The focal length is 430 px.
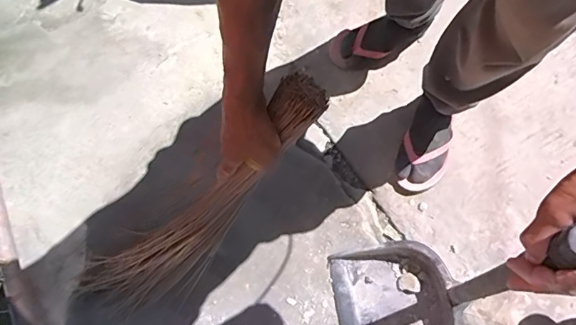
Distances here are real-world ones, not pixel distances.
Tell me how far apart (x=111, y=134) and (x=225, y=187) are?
49.5 centimetres

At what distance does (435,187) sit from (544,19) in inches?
19.01

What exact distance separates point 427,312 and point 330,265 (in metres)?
0.203

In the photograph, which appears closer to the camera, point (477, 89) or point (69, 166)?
point (477, 89)

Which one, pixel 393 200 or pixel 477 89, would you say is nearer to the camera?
pixel 477 89

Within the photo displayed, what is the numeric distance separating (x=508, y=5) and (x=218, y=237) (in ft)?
1.682

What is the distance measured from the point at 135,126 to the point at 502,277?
77.4cm

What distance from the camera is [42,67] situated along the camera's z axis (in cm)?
100.5

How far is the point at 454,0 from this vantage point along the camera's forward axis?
43.08 inches

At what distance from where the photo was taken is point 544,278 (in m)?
0.350

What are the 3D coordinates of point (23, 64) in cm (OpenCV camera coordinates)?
(-62.2, -23.0, 101.1)

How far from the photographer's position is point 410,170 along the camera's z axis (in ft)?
3.110

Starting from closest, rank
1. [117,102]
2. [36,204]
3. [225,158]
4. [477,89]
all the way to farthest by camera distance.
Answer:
1. [225,158]
2. [477,89]
3. [36,204]
4. [117,102]

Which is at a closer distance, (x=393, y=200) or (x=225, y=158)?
(x=225, y=158)

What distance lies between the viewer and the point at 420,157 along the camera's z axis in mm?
944

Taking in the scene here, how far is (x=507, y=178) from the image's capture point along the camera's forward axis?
37.55 inches

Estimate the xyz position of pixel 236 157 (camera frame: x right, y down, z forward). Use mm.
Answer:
(-62, -6, 519)

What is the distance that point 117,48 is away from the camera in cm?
104.3

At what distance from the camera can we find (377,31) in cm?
105.1

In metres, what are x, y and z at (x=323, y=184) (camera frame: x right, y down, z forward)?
(0.079, 0.049, 0.956)

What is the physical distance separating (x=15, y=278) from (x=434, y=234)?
82.0 centimetres

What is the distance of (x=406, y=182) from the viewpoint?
3.137 ft

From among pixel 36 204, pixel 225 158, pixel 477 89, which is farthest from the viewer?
pixel 36 204
